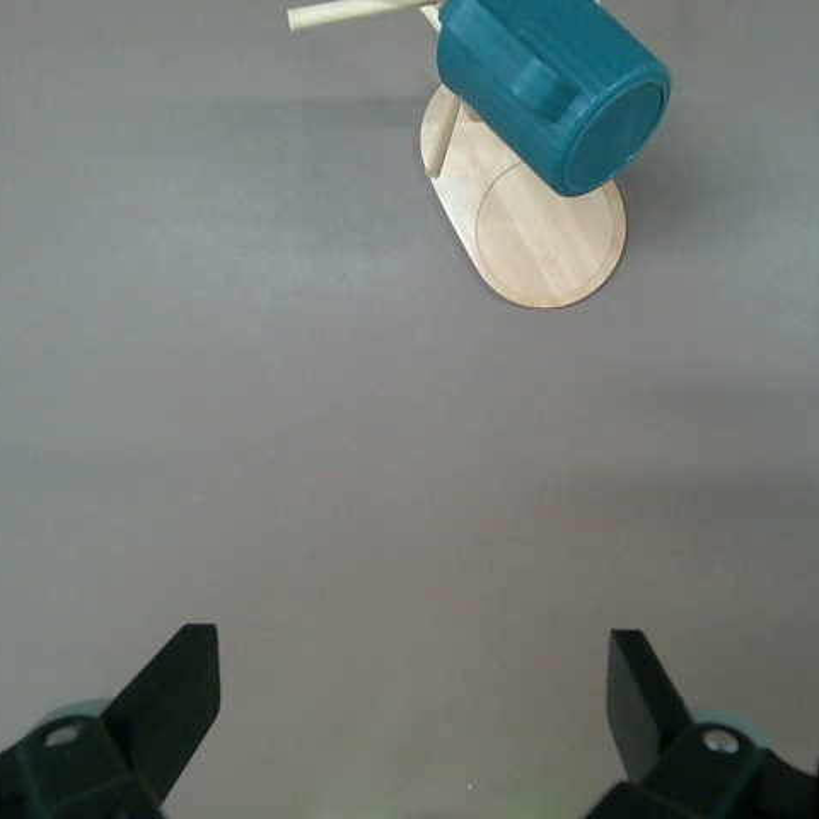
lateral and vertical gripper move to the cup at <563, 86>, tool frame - right: 6cm; up: 20cm
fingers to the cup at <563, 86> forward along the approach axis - 15cm
